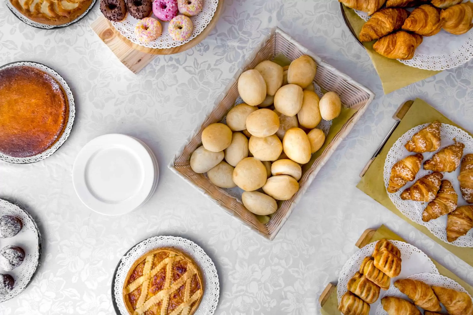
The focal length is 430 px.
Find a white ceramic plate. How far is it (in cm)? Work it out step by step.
Location: (114, 174)
Endpoints: (74, 187), (154, 158)
Size in the image = √((154 - 74)² + (187 - 158)²) = 85 px
Physical size ≈ 21.2 cm
Distance = focal length · physical size / size in the image = 430 · 21.2 / 85 = 107.2 cm
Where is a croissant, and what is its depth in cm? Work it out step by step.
Location: (398, 45)
Endpoints: (373, 48), (421, 42)
Size in the image = √((421 - 373)² + (48 - 42)²) = 48 px
Physical size ≈ 10.3 cm
Distance = focal length · physical size / size in the image = 430 · 10.3 / 48 = 92.3 cm
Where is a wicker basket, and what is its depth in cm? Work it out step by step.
Location: (309, 170)
Endpoints: (215, 202), (328, 65)
Size in the image = √((328 - 215)² + (202 - 65)²) = 178 px
Physical size ≈ 40.1 cm
Distance = focal length · physical size / size in the image = 430 · 40.1 / 178 = 96.9 cm
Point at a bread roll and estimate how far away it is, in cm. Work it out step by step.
Location: (310, 110)
Endpoints: (309, 128), (310, 91)
Size in the image = √((310 - 309)² + (128 - 91)²) = 37 px
Physical size ≈ 8.4 cm
Distance = focal length · physical size / size in the image = 430 · 8.4 / 37 = 97.6 cm
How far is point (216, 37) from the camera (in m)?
1.091
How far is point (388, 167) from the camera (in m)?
1.038
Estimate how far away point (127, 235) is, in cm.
111.2
